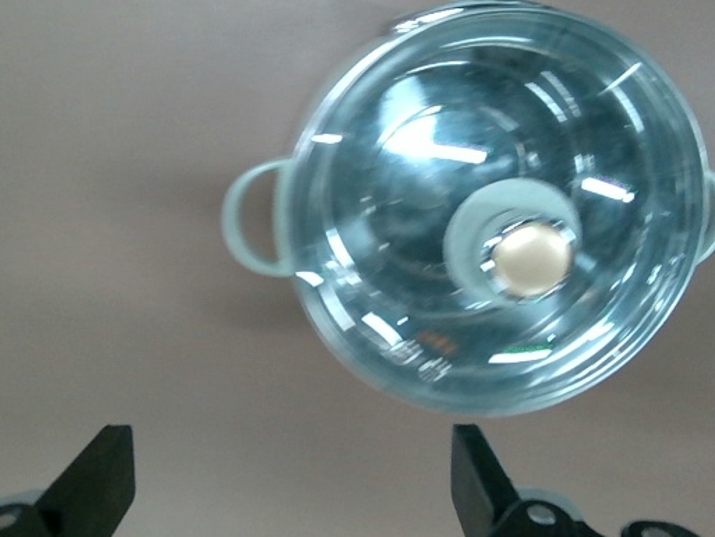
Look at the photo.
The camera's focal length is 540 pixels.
gap fingertips the lid located at x=516, y=267: 146 millimetres
